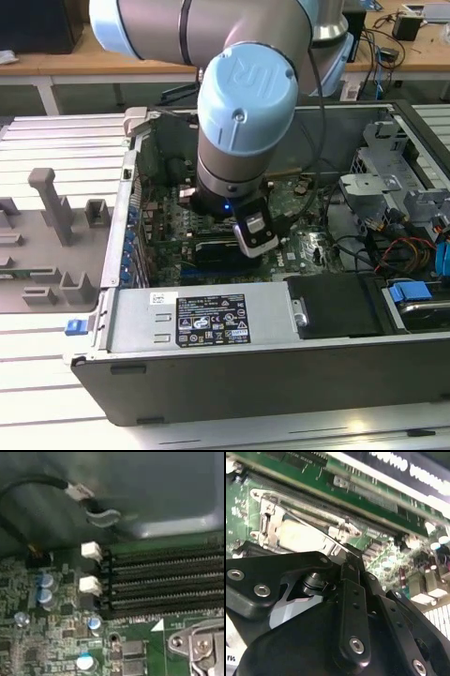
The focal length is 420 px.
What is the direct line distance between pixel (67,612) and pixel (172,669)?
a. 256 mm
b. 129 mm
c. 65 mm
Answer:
c
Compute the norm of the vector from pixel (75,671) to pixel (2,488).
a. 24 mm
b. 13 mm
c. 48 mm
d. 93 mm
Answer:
d
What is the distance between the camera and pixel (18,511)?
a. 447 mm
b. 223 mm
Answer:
b
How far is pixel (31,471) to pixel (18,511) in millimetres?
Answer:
27 mm
